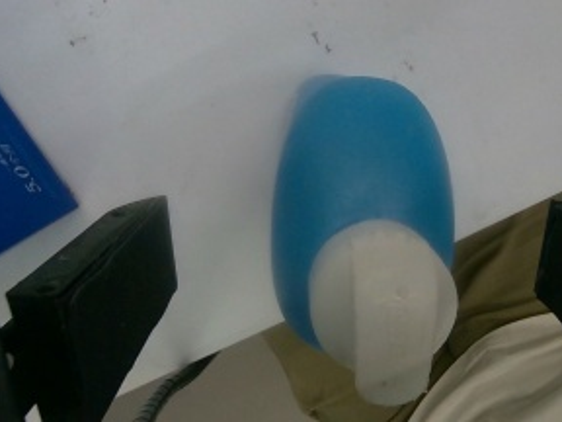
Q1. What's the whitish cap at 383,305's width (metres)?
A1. 0.032

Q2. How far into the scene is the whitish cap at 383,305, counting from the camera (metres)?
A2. 0.084

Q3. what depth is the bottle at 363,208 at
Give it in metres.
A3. 0.103

